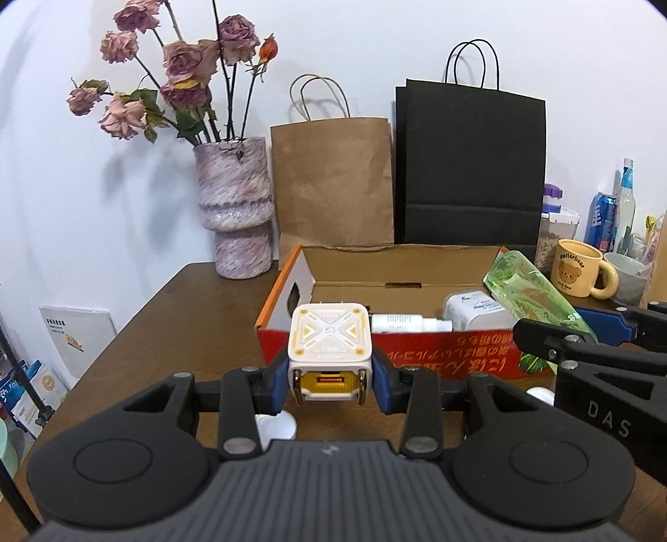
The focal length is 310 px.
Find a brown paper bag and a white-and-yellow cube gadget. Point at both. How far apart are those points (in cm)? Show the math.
Brown paper bag: pixel (332, 166), depth ~ 50.3 cm
White-and-yellow cube gadget: pixel (329, 347), depth ~ 13.9 cm
Offset in the image plane ~ 22.0 cm
Depth offset = 50.3 - 13.9 = 36.4 cm
Total distance = sqrt(offset in the image plane**2 + depth offset**2) = sqrt(22.0**2 + 36.4**2) = 42.5 cm
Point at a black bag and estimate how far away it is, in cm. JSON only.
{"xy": [471, 147], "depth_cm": 42.9}
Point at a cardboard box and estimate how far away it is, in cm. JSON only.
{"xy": [408, 279], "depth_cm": 49.2}
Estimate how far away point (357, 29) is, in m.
0.441
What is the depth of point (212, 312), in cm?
44.8
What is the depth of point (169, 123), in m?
0.402
